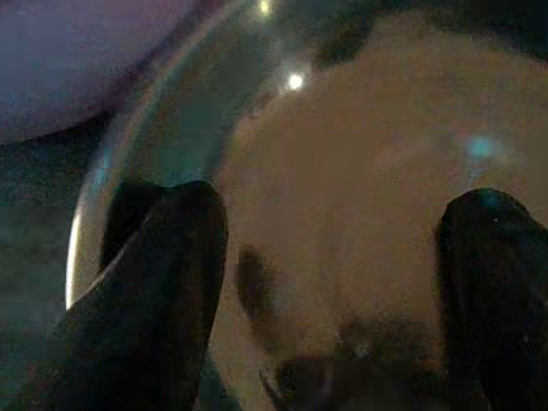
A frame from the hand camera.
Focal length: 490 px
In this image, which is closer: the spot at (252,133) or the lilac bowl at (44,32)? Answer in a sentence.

Comparing the spot at (252,133) with the lilac bowl at (44,32), the nearer to the camera is the lilac bowl at (44,32).

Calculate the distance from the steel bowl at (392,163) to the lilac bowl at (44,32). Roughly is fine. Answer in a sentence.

A string stretched from the steel bowl at (392,163) to the lilac bowl at (44,32) would measure 78 millimeters.

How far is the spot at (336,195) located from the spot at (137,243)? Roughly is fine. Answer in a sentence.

Between the spot at (336,195) and the spot at (137,243), the distance is 53 millimeters.

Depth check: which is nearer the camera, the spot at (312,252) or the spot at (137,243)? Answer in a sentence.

Between the spot at (312,252) and the spot at (137,243), the one that comes first in depth is the spot at (137,243).

